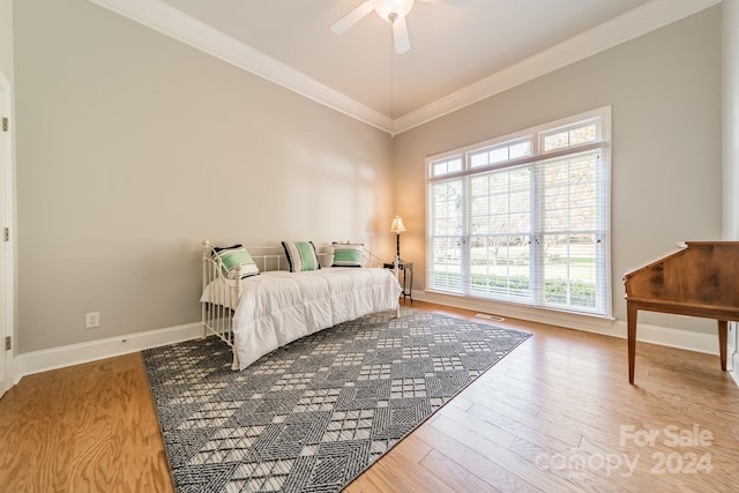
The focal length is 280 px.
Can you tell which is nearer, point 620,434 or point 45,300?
point 620,434

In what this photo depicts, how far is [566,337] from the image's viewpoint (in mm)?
2586

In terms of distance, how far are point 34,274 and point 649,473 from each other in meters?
3.59

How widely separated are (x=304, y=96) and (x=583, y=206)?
3385mm

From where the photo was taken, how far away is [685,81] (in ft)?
7.45

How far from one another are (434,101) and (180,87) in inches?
120

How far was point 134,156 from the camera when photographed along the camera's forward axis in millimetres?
2285

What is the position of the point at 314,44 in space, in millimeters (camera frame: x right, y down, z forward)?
(-557, -2053, 2803)

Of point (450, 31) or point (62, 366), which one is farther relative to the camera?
point (450, 31)

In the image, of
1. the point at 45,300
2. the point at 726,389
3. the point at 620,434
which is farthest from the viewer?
the point at 45,300

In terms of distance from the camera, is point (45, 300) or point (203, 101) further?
point (203, 101)

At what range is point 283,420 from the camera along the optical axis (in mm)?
1370

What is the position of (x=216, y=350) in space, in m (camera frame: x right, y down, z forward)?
(-1.27, 0.86, 2.29)

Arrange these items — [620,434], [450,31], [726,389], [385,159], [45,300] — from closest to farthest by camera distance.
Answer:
[620,434] → [726,389] → [45,300] → [450,31] → [385,159]

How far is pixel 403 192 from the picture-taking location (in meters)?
4.48

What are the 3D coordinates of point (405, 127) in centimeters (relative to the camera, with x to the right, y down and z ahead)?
(58, -190, 441)

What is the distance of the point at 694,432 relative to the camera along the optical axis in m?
1.29

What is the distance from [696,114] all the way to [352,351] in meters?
3.38

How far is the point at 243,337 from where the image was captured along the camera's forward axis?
6.20 ft

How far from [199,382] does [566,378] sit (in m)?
2.38

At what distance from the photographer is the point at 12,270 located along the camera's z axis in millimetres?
1752

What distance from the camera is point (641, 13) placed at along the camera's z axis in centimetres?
240

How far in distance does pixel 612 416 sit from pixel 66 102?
13.1 ft
